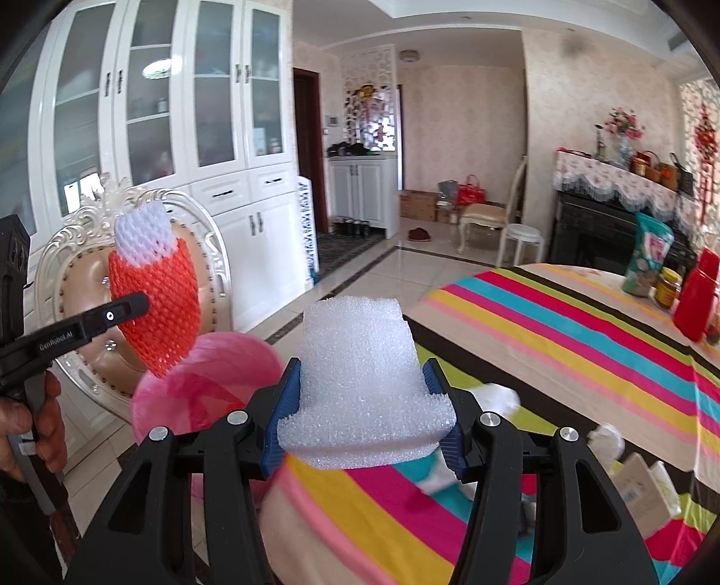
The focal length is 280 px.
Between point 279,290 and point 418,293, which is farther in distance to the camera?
point 418,293

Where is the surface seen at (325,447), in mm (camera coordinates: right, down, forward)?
(-12, 47, 78)

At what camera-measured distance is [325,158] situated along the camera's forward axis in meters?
3.041

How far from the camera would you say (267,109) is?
4.457 ft

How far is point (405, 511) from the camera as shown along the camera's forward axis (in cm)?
20.7

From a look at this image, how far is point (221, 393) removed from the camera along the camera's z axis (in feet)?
1.434

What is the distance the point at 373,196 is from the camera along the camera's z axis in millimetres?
3057

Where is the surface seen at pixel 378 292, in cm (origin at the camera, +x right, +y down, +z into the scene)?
(12.0, -3.6, 213.1)

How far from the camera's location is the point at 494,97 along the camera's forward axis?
2.730 metres

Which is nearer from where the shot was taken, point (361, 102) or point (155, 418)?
point (155, 418)

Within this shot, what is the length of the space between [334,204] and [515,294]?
10.249ft

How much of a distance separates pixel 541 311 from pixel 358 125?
334.2 centimetres

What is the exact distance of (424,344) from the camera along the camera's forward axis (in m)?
0.429

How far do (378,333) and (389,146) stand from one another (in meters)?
3.381

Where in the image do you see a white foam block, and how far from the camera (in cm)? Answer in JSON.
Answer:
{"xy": [360, 378], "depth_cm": 10.3}

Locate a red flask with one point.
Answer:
(698, 302)

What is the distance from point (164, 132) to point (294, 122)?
0.922 m

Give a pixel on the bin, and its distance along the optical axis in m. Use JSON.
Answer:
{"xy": [212, 383], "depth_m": 0.425}

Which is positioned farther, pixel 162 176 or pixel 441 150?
pixel 441 150

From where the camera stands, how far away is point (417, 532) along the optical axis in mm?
186

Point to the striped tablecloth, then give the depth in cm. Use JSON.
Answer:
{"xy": [563, 324], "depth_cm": 44.4}
